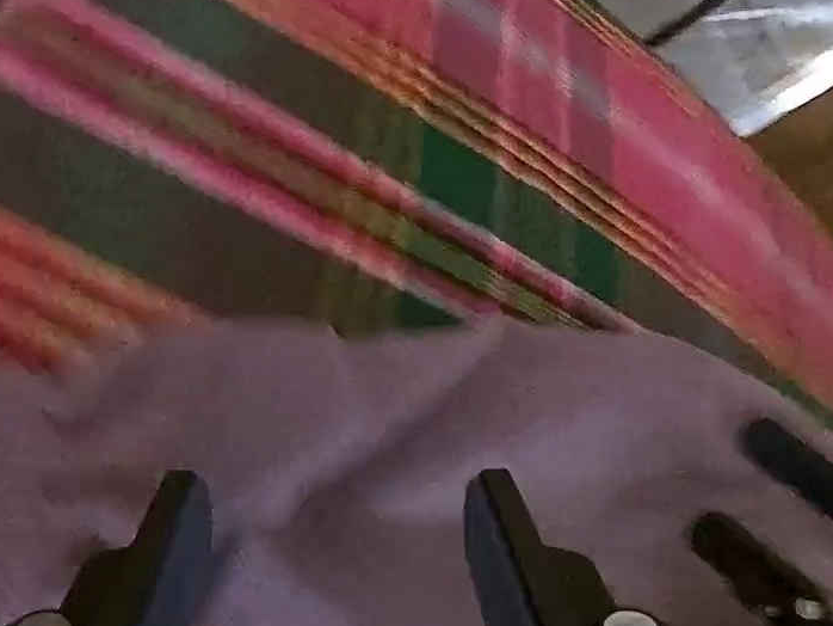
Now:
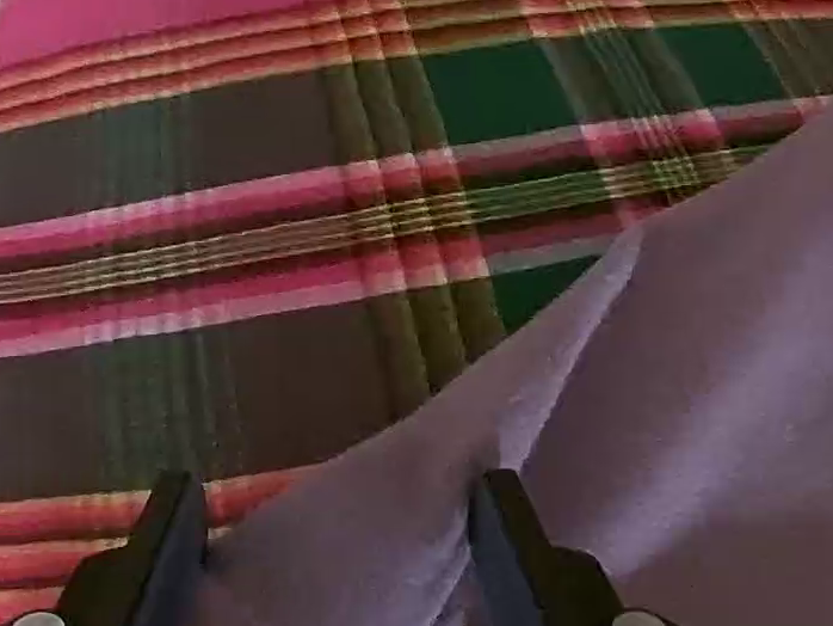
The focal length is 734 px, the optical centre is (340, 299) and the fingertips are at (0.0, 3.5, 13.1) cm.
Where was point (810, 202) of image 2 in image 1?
[606, 377]
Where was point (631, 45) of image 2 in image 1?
[547, 210]
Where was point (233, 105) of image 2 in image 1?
[290, 53]
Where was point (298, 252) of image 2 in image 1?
[287, 183]
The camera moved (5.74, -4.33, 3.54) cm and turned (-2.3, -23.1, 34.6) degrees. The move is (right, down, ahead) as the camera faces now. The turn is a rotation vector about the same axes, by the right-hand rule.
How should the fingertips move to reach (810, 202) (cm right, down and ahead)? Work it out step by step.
Match in image 1: (606, 377)
Lens distortion: too large to triangulate
Depth by eye ~ 15.7 cm
Right of the camera ~ 11.9 cm
Down from the camera ~ -2.5 cm
Offset = (right, down, depth) - fingertips = (11.9, -2.5, 15.7) - (0.0, 3.5, 13.1) = (11.9, -6.0, 2.6) cm
Would the fingertips close on that exact spot? no
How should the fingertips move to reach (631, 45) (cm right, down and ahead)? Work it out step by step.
Match in image 1: (547, 210)
Lens distortion: too large to triangulate
Depth by eye ~ 20.3 cm
Right of the camera ~ 9.0 cm
Down from the camera ~ -7.8 cm
Offset = (right, down, depth) - fingertips = (9.0, -7.8, 20.3) - (0.0, 3.5, 13.1) = (9.0, -11.3, 7.2) cm
Would the fingertips close on that exact spot? no
